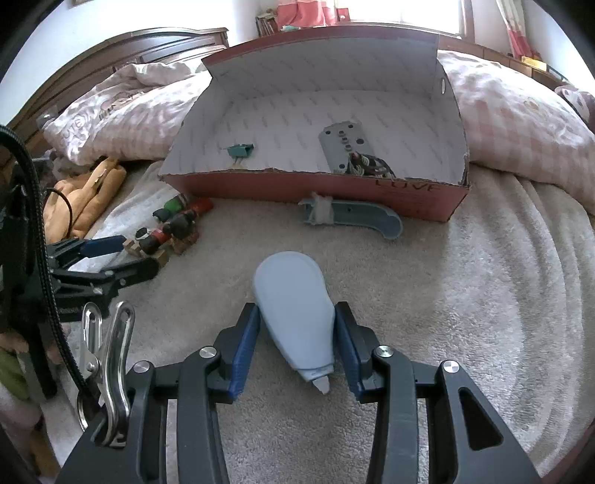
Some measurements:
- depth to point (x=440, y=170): 16.3 centimeters
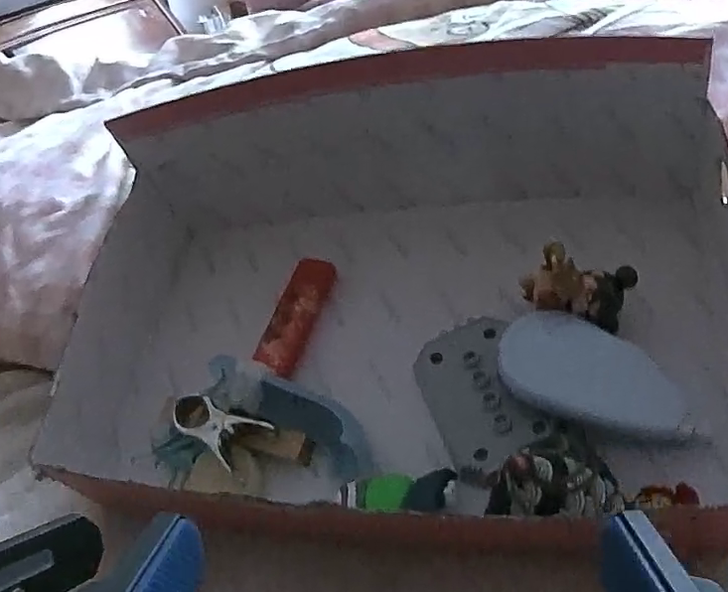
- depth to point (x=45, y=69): 67.5 centimeters
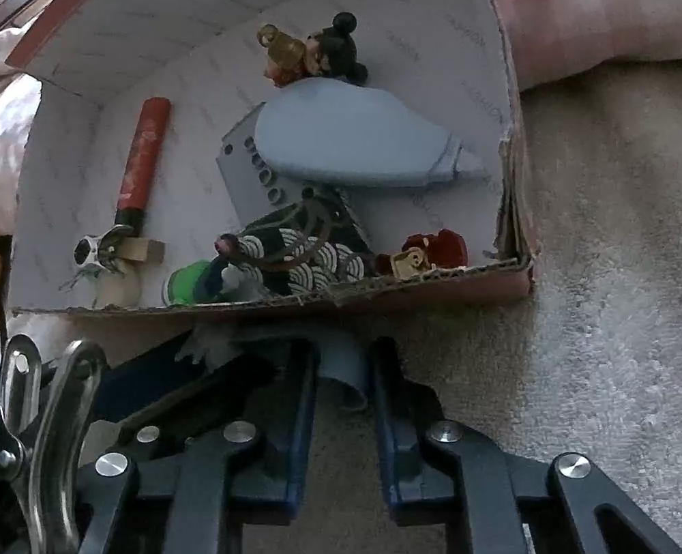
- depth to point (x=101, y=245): 19.2 centimeters
